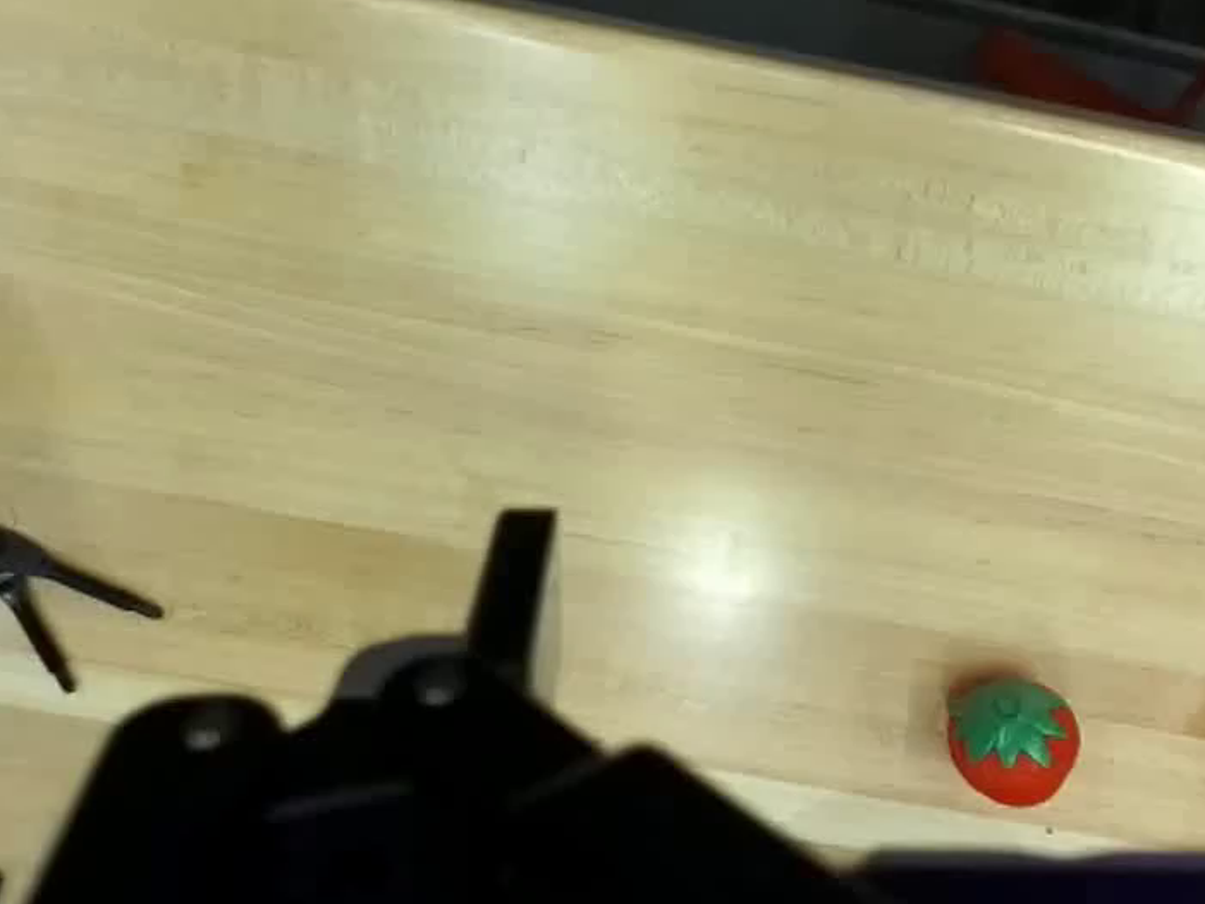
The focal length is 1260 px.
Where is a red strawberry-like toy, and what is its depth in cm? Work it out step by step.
Location: (1013, 727)
Opposite edges: (949, 741), (1078, 741)
Size in pixels = 1078 - 949 = 129 px
Real size ≈ 4.3 cm
Depth = focal length · real size / size in pixels = 1260 · 4.3 / 129 = 42.0 cm
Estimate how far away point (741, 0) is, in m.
1.321
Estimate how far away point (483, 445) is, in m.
0.433
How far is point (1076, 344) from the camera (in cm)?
41.3
